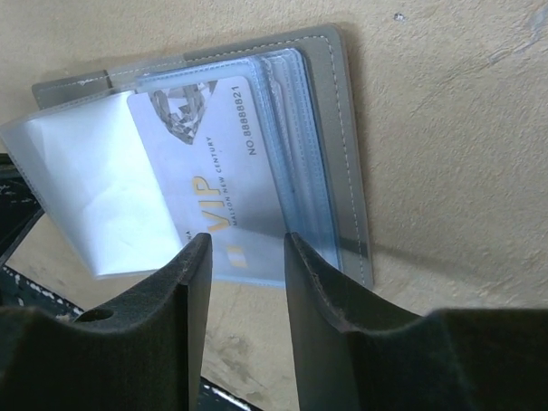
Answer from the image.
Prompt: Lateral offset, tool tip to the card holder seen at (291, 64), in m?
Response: The off-center distance of the card holder seen at (291, 64) from the gripper centerline is 0.014 meters to the right.

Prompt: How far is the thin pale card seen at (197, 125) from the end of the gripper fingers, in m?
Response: The thin pale card seen at (197, 125) lies roughly 0.047 meters from the fingertips.

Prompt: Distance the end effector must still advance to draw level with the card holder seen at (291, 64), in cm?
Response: The gripper's remaining advance to be level with the card holder seen at (291, 64) is 3.0 centimeters.

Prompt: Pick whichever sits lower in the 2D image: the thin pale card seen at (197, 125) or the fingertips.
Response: In the 2D image, the fingertips appear lower than the thin pale card seen at (197, 125).

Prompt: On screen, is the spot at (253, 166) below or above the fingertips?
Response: In the camera image, the spot at (253, 166) is above the fingertips.

